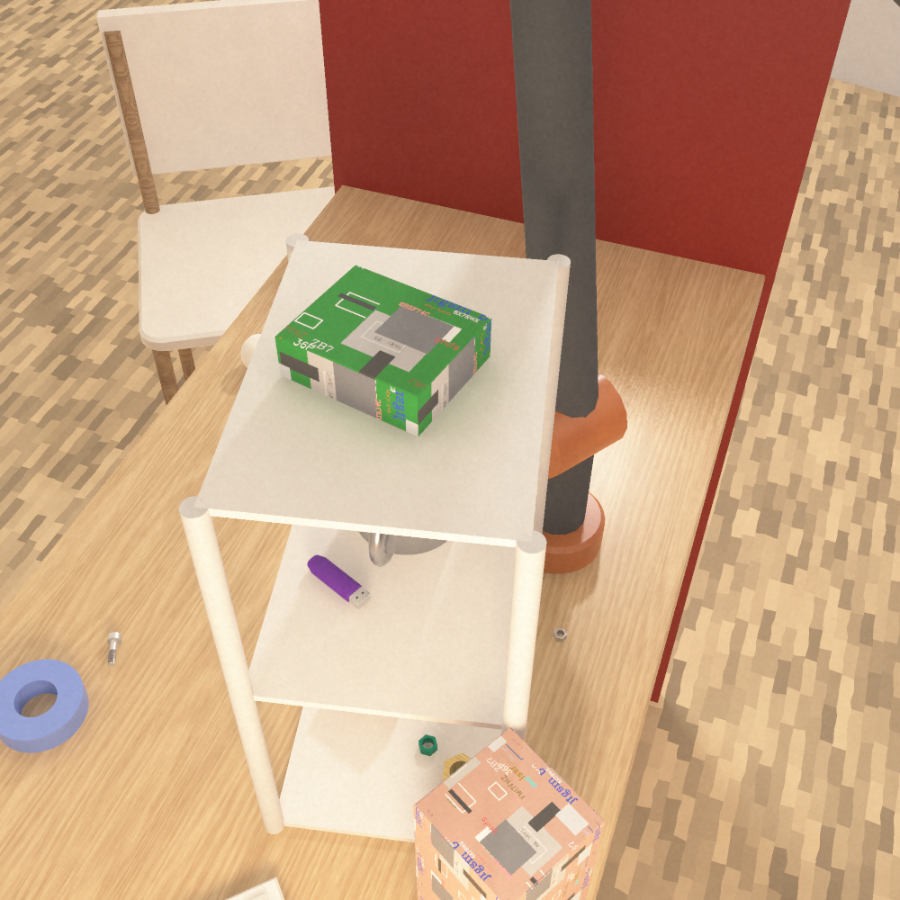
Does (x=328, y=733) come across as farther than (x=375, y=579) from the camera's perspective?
Yes

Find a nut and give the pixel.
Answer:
(427, 740)

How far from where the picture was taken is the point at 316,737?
810 mm

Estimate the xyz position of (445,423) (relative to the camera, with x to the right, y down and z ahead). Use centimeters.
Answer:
(-0.2, -1.4, 55.9)

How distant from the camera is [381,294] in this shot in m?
0.586

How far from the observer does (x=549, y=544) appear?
2.957 feet

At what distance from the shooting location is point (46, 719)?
0.804 meters

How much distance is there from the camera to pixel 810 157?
3.117 metres

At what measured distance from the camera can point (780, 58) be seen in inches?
41.19

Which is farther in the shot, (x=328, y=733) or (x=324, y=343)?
(x=328, y=733)

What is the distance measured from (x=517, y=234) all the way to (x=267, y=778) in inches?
29.88

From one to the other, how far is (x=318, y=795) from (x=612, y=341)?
0.576 m

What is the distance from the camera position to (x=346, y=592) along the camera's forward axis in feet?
2.238

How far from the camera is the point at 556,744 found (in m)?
0.813

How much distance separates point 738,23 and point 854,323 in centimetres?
171.0

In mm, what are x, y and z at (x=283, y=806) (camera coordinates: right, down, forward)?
(-120, 256, 772)

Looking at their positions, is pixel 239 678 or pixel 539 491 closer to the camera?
pixel 239 678

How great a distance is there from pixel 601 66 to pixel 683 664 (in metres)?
1.160
